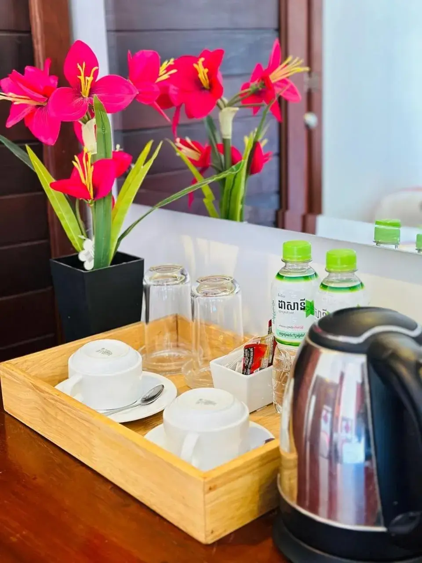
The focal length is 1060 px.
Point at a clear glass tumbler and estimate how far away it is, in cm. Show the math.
Location: (213, 326)
Endpoints: (198, 387), (224, 276)
Apparent size = sqrt((224 - 198)^2 + (387 - 276)^2) = 114 px
Physical size ≈ 13.8 cm
Depth = focal length * physical size / apparent size = 1060 * 13.8 / 114 = 128.3 cm
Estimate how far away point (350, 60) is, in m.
1.24
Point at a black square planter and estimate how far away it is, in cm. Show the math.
Location: (97, 295)
Endpoints: (58, 303), (141, 285)
Apparent size = sqrt((141 - 58)^2 + (303 - 285)^2) = 85 px
Physical size ≈ 10.7 cm
Depth = focal length * physical size / apparent size = 1060 * 10.7 / 85 = 133.4 cm
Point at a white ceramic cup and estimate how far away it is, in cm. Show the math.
Location: (206, 426)
Endpoints: (164, 422), (248, 431)
Apparent size = sqrt((248 - 164)^2 + (431 - 422)^2) = 84 px
Physical size ≈ 8.2 cm
Depth = focal length * physical size / apparent size = 1060 * 8.2 / 84 = 103.5 cm
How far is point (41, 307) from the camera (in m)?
1.61
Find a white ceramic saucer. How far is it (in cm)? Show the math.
Location: (254, 436)
Endpoints: (144, 436), (272, 436)
Apparent size = 272 - 144 = 128 px
Physical size ≈ 13.2 cm
Depth = focal length * physical size / apparent size = 1060 * 13.2 / 128 = 109.3 cm
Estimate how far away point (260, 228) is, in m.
1.35
